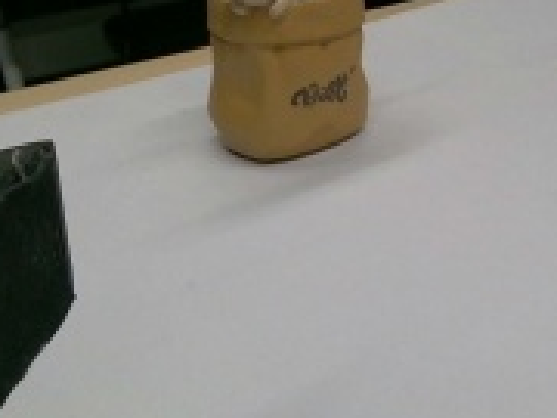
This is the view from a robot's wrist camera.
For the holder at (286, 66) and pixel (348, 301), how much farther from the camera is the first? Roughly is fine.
7 centimeters
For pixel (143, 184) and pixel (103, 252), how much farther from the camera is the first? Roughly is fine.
5 centimeters
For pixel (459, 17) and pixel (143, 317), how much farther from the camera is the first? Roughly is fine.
30 centimeters
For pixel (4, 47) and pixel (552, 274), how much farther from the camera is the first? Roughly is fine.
133 centimeters
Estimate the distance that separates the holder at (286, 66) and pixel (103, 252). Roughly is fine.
12 centimeters
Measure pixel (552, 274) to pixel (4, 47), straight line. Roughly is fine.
157 centimeters
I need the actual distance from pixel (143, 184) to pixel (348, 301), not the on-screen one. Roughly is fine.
13 centimeters
